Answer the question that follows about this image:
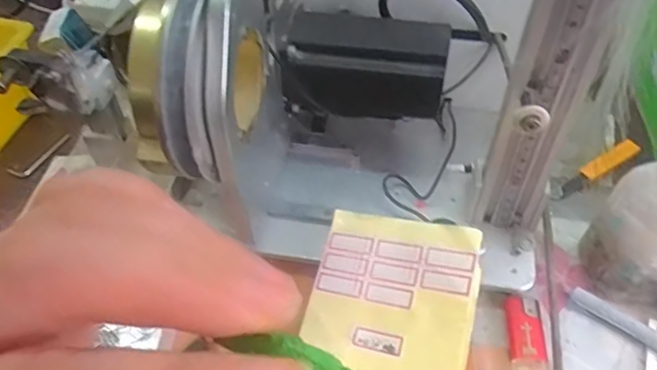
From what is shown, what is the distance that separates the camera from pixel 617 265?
394mm

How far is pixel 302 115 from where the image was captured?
49.3 centimetres

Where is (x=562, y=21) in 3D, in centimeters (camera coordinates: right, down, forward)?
(11.8, -8.2, 30.1)

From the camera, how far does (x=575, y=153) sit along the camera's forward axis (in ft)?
1.64

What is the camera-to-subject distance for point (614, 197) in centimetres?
39.3

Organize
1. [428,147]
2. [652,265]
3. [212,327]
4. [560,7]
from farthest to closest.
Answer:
[428,147] → [652,265] → [560,7] → [212,327]

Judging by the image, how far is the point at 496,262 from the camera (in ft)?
1.35

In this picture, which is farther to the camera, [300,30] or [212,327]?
[300,30]

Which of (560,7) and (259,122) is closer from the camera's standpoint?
(560,7)

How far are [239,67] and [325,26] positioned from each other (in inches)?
5.27

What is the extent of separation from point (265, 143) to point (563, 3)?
0.20 meters

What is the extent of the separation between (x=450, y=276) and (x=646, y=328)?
0.14 meters

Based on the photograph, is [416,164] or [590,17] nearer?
[590,17]

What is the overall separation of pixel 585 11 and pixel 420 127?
0.22 meters

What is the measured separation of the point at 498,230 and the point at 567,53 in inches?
6.32

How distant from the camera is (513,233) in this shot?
434mm

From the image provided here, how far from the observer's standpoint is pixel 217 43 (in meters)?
0.31

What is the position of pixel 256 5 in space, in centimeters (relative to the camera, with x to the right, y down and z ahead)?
(-4.3, -10.7, 35.0)

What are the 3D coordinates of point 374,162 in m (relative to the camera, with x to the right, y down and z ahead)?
(0.040, -0.019, 0.503)

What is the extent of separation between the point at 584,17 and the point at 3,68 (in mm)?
363

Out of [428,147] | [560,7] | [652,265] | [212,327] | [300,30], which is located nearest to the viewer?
[212,327]

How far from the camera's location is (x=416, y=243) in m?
0.38

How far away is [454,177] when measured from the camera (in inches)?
18.36
